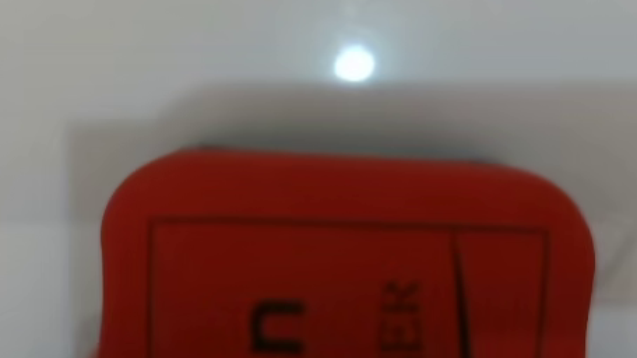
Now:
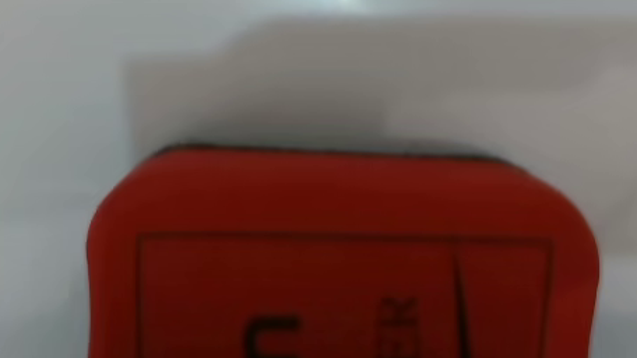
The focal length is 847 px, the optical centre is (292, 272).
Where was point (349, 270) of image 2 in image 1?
moved
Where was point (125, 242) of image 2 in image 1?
moved
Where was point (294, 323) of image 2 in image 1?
moved
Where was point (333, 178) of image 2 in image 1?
moved
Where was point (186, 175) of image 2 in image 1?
moved
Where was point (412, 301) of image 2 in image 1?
moved
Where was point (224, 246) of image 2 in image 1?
moved
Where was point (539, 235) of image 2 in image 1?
moved
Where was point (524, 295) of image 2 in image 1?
moved
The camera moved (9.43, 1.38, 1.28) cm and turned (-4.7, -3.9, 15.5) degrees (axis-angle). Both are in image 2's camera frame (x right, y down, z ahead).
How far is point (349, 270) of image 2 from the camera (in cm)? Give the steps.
In image 1: it moved, so can't triangulate
Estimated depth ≈ 8.9 cm
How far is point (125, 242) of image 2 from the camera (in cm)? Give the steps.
In image 1: it moved, so can't triangulate
Estimated depth ≈ 8.8 cm
